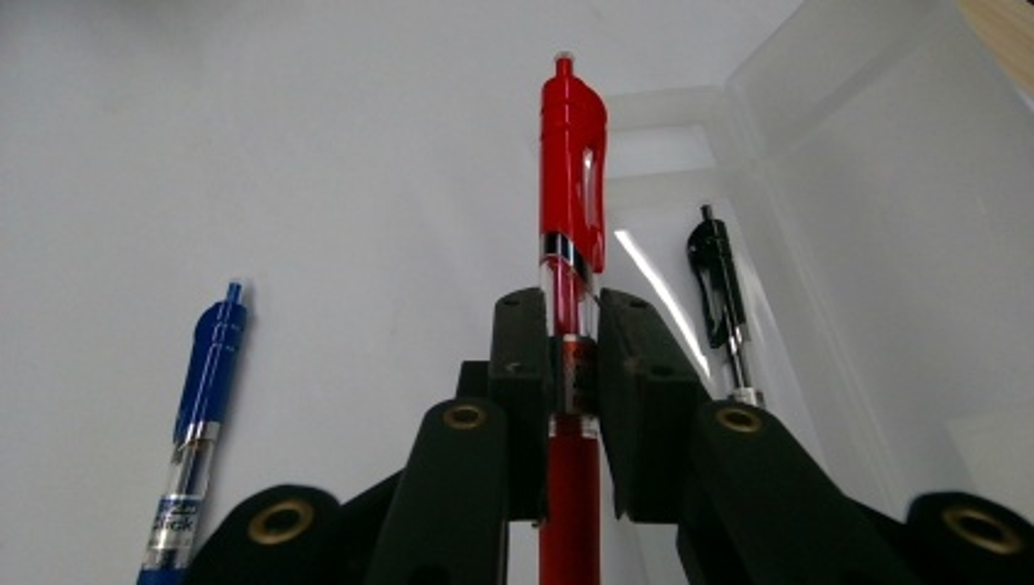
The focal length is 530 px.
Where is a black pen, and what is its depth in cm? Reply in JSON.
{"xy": [718, 293], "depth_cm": 19.3}
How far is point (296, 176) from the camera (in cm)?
22.6
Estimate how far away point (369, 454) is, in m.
0.177
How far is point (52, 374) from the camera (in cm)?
19.0
